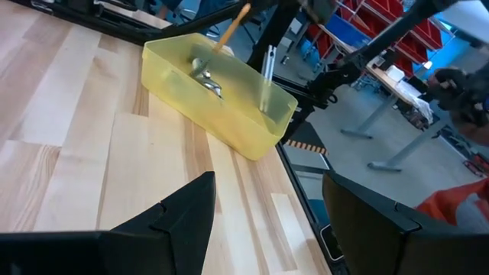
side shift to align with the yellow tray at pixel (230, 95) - 0.047 meters to the left
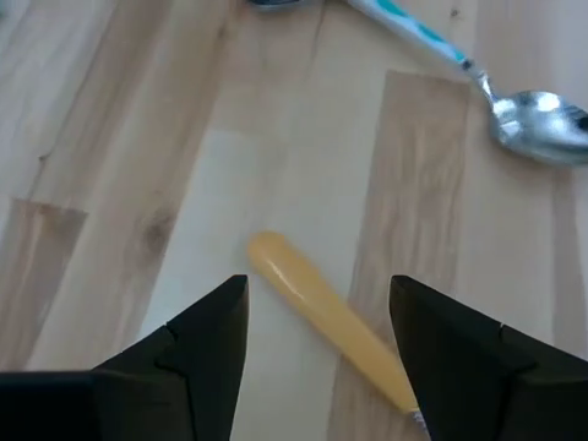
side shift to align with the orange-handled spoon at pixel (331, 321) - 0.010 meters to the right
